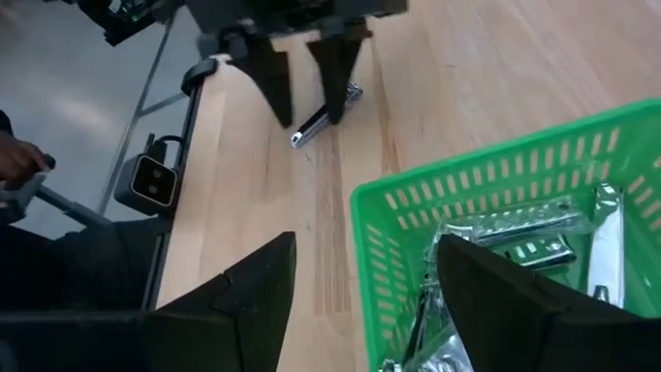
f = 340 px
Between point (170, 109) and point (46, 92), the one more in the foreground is point (170, 109).
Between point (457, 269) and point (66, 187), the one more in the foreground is point (457, 269).
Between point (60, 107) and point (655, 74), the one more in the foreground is point (655, 74).
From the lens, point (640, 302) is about sixteen centimetres away.
